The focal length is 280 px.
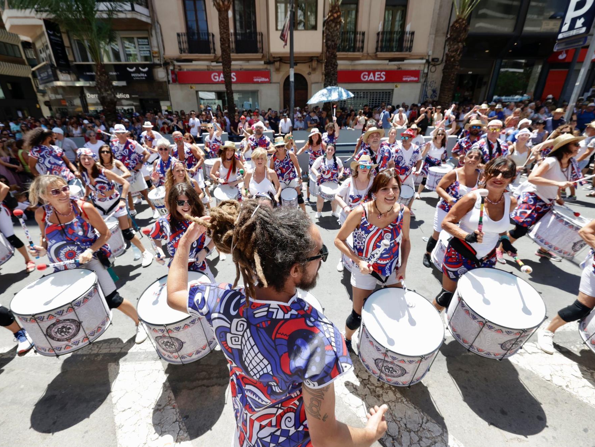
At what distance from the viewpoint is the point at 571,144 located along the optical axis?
4632 millimetres

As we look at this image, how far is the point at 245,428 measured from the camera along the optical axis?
5.08 feet

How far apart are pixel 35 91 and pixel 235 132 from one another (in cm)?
2935

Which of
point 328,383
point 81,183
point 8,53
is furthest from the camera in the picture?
point 8,53

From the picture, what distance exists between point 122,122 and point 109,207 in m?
13.4

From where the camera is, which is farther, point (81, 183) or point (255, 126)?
point (255, 126)

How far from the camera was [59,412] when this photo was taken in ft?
9.42

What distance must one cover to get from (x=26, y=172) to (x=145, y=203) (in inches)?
144

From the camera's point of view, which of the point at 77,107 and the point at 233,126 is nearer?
the point at 233,126

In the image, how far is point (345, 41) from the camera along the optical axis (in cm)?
2054

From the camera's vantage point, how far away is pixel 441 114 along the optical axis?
14141 millimetres

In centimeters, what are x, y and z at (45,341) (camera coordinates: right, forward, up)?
(-253, 278, -118)

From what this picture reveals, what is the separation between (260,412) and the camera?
1466 mm

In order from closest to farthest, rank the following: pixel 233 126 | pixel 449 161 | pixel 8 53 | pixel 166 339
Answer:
pixel 166 339
pixel 449 161
pixel 233 126
pixel 8 53

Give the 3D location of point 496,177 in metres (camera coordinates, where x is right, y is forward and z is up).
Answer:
(2.32, 3.38, 0.54)

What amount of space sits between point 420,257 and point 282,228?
491 centimetres

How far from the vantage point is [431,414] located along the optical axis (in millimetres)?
2864

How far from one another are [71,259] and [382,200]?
3.69 meters

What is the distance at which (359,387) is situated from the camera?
3137 mm

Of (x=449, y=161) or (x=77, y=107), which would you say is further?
(x=77, y=107)

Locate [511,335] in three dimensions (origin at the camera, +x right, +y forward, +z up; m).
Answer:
(1.94, 2.63, -1.01)

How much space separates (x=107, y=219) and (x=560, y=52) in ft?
99.7

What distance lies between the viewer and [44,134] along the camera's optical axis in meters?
5.88
